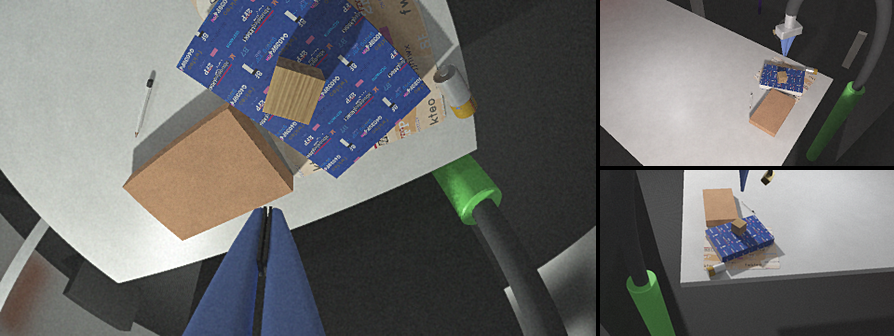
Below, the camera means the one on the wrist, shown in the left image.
the box @ (211,174) separation from fingertips: 228 mm.
remaining stroke from the gripper tips to the cube @ (294,91): 132 mm.
TCP approach offset of the battery: 177 mm.
the book L-R distance from jaws: Right 31 mm.
lateral gap from the fingertips to the pencil: Left 179 mm.
jaw tips to the pencil forward along the gripper's axis: 199 mm.
the battery left or right of hand: Right.
